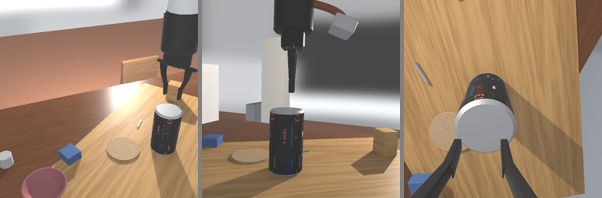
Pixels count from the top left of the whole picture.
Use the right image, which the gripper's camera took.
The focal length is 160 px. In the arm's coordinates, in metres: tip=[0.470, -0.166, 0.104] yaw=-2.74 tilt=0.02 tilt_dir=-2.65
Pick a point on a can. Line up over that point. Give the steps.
Can: at (485, 115)
Going straight down, the gripper lands at: (482, 123)
Error right in the image ≈ 0.003 m
Error up in the image ≈ 0.010 m
Image right, in the arm's axes = (cos(yaw), sin(yaw)) = (cos(-2.74), sin(-2.74)) = (-0.920, -0.391)
Image up, in the arm's axes = (-sin(yaw), cos(yaw)) = (0.391, -0.920)
Move = error right * image right + error up * image up = 0.003 * (-0.920, -0.391) + 0.010 * (0.391, -0.920) = (0.001, -0.010) m
Goal = tip + move = (0.470, -0.166) + (0.001, -0.010) = (0.471, -0.176) m
Length of the move = sqrt(0.001^2 + (-0.010)^2) = 0.010 m
Lined up before moving (within 0.02 m)? 0.010 < 0.02, so yes
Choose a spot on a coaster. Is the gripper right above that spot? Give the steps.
Coaster: at (444, 131)
Going straight down, the gripper lands at: (482, 123)
Error right in the image ≈ -0.079 m
Error up in the image ≈ -0.086 m
Image right, in the arm's axes = (cos(yaw), sin(yaw)) = (cos(-2.74), sin(-2.74)) = (-0.920, -0.391)
Image up, in the arm's axes = (-sin(yaw), cos(yaw)) = (0.391, -0.920)
Move = error right * image right + error up * image up = -0.079 * (-0.920, -0.391) + (-0.086) * (0.391, -0.920) = (0.039, 0.110) m
Goal = tip + move = (0.470, -0.166) + (0.039, 0.110) = (0.509, -0.056) m
Length of the move = sqrt(0.039^2 + 0.110^2) = 0.117 m
Lined up (within 0.02 m)? 0.117 >= 0.02, so no
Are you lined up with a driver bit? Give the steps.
Driver bit: at (420, 72)
Going straight down, the gripper lands at: (482, 123)
Error right in the image ≈ -0.105 m
Error up in the image ≈ 0.026 m
Image right, in the arm's axes = (cos(yaw), sin(yaw)) = (cos(-2.74), sin(-2.74)) = (-0.920, -0.391)
Image up, in the arm's axes = (-sin(yaw), cos(yaw)) = (0.391, -0.920)
Move = error right * image right + error up * image up = -0.105 * (-0.920, -0.391) + 0.026 * (0.391, -0.920) = (0.107, 0.017) m
Goal = tip + move = (0.470, -0.166) + (0.107, 0.017) = (0.577, -0.149) m
Length of the move = sqrt(0.107^2 + 0.017^2) = 0.108 m
Lined up (within 0.02 m)? 0.108 >= 0.02, so no
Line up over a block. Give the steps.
Block: at (417, 181)
Going straight down, the gripper lands at: (482, 123)
Error right in the image ≈ -0.139 m
Error up in the image ≈ -0.193 m
Image right, in the arm's axes = (cos(yaw), sin(yaw)) = (cos(-2.74), sin(-2.74)) = (-0.920, -0.391)
Image up, in the arm's axes = (-sin(yaw), cos(yaw)) = (0.391, -0.920)
Move = error right * image right + error up * image up = -0.139 * (-0.920, -0.391) + (-0.193) * (0.391, -0.920) = (0.052, 0.232) m
Goal = tip + move = (0.470, -0.166) + (0.052, 0.232) = (0.522, 0.066) m
Length of the move = sqrt(0.052^2 + 0.232^2) = 0.238 m
Lined up before moving (within 0.02 m)? 0.238 >= 0.02, so no
